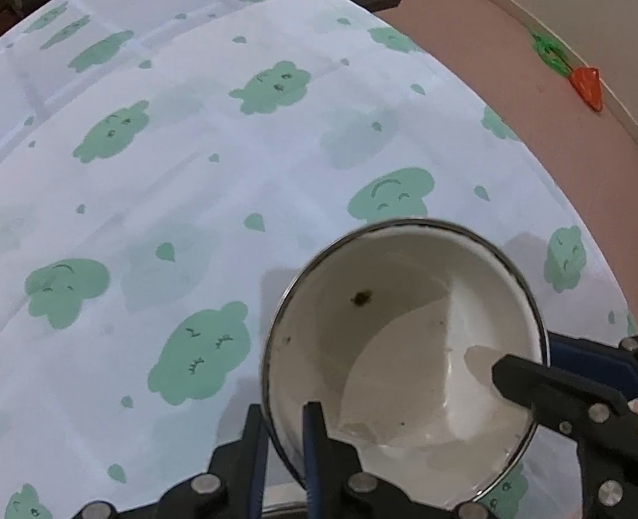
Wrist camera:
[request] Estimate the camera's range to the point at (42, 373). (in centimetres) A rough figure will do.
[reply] About 17 cm from the camera.
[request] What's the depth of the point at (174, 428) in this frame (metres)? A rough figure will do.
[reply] 0.17 m from the camera.
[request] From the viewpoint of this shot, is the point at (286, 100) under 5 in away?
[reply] nope
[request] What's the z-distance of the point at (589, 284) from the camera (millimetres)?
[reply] The point at (589, 284) sits about 240 mm away.
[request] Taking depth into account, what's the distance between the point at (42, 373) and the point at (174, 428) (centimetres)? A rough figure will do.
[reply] Roughly 10 cm in a straight line.
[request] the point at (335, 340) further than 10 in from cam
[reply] nope
